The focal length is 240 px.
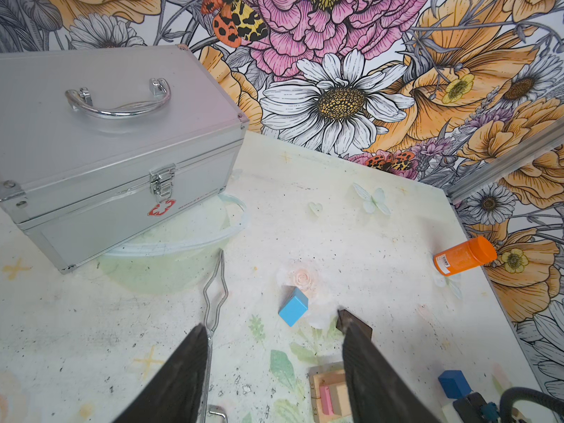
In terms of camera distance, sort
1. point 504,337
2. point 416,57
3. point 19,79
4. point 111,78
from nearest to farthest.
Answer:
point 19,79 → point 111,78 → point 416,57 → point 504,337

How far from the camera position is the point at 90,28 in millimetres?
380

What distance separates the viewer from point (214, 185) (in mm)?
397

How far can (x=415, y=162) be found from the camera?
70.8 cm

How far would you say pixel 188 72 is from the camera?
312 millimetres

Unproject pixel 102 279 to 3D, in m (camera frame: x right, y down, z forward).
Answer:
(-0.232, 0.081, 0.304)

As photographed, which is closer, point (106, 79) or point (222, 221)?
point (106, 79)

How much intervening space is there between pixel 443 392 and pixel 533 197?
0.571 metres

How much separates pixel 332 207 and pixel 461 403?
34.8cm

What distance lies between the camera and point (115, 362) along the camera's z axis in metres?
0.273

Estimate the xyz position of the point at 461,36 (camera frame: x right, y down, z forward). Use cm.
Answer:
(32.8, -30.0, 43.2)

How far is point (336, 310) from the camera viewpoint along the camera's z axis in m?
0.423

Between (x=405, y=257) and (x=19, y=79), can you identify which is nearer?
(x=19, y=79)

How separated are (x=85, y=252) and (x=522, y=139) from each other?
0.998m

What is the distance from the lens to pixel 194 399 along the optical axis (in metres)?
0.081

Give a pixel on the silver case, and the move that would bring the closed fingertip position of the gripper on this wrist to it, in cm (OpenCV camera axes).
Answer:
[93, 146], offset (-17.1, -10.4, 11.8)

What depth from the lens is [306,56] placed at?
1.444ft

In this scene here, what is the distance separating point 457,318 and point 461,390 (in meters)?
0.160
